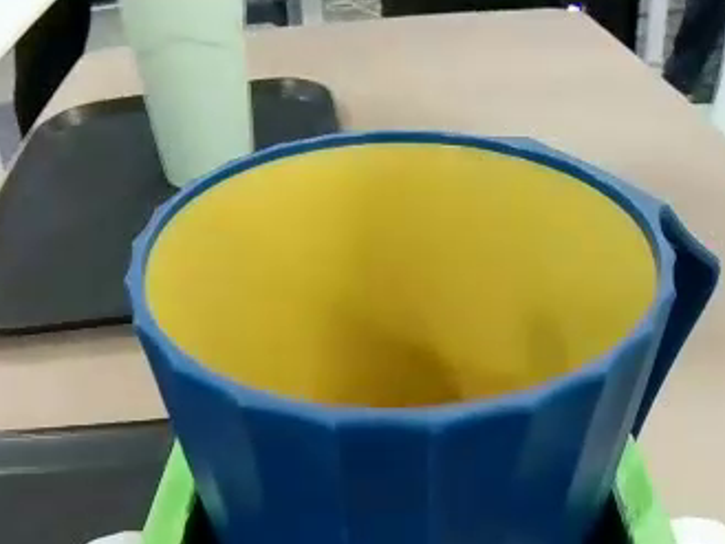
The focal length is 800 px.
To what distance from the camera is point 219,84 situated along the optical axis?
52.4cm

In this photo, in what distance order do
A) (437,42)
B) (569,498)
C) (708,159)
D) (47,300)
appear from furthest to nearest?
(437,42), (708,159), (47,300), (569,498)

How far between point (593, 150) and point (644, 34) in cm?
186.6

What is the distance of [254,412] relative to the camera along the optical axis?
0.256 ft

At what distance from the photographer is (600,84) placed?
2.300 ft

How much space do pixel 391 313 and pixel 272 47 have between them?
2.398 ft

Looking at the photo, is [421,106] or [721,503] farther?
[421,106]

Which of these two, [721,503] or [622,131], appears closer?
[721,503]

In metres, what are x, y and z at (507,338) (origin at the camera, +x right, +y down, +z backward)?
(0.025, 0.012, -0.137)

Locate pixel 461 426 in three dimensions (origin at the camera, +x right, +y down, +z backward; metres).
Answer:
(0.009, 0.015, -0.074)

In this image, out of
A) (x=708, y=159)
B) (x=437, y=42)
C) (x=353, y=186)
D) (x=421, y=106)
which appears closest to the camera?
(x=353, y=186)

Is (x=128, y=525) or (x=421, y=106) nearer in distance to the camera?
(x=128, y=525)

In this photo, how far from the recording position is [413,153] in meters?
0.129

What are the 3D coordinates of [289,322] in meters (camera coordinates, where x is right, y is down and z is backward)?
(-0.012, 0.009, -0.137)

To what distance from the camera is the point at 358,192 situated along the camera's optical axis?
5.19 inches

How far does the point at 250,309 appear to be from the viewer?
0.129 m

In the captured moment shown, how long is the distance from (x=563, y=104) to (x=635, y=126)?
7.3cm

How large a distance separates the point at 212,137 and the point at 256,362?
0.438 metres

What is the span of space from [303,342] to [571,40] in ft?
2.494

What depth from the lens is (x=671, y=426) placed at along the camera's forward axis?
344 millimetres

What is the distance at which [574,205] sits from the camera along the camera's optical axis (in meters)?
0.117

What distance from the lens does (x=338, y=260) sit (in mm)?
136
